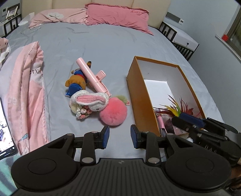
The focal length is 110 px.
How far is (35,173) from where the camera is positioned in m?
0.046

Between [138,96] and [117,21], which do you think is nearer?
[138,96]

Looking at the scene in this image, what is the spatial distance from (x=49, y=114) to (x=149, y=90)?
1.269ft

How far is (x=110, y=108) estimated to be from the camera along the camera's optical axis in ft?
1.029

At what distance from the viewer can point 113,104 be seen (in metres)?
0.318

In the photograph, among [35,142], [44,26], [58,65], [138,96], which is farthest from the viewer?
[44,26]

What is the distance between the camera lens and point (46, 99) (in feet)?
1.061

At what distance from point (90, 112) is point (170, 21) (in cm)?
160.1

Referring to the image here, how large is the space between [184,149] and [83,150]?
0.249 feet

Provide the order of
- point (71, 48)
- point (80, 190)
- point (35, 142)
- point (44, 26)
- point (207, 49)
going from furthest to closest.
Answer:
point (207, 49), point (44, 26), point (71, 48), point (35, 142), point (80, 190)

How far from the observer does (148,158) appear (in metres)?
0.070

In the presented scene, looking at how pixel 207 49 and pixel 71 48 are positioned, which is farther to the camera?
pixel 207 49

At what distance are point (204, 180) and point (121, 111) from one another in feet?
0.937

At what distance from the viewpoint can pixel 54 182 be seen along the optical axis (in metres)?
0.044

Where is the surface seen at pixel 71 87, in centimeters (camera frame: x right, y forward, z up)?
(-15.3, 32.4, 6.3)

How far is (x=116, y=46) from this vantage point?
611 mm

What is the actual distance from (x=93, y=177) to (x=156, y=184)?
34mm

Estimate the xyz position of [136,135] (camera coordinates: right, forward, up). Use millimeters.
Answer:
(16, 121, -30)

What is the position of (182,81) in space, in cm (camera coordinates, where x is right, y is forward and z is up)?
(26.1, 43.8, 11.2)

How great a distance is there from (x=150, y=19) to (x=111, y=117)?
52.67 inches

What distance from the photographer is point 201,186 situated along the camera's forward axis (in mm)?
38

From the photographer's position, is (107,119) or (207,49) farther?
(207,49)

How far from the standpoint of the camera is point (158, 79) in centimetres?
51.1
